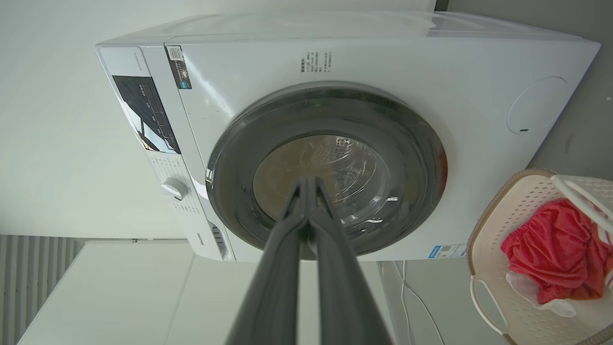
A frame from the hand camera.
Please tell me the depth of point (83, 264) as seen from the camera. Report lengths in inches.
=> 49.4 inches
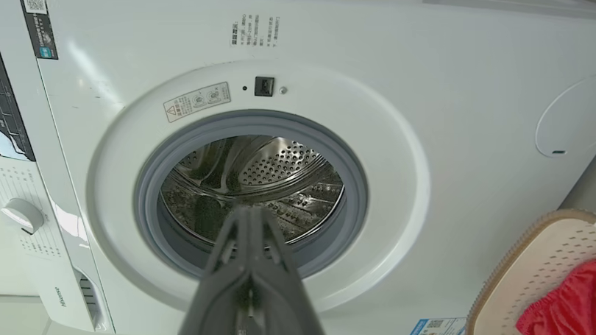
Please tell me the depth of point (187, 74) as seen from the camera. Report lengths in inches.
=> 15.9 inches
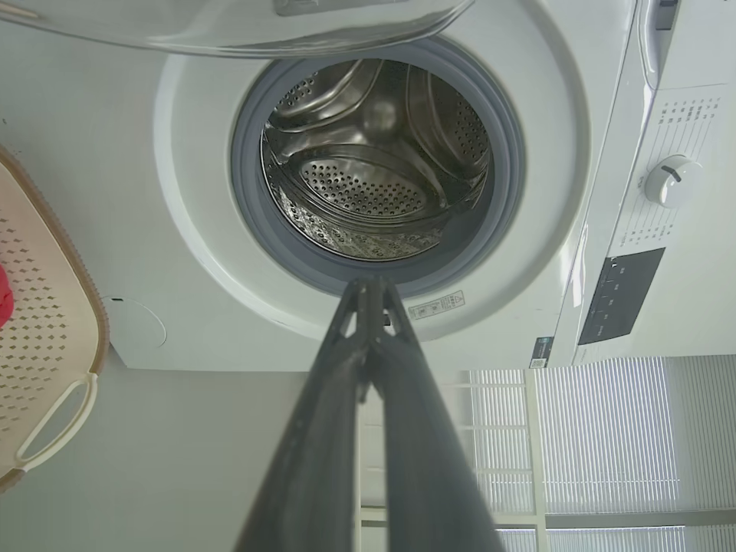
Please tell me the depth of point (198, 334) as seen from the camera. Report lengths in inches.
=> 23.6 inches
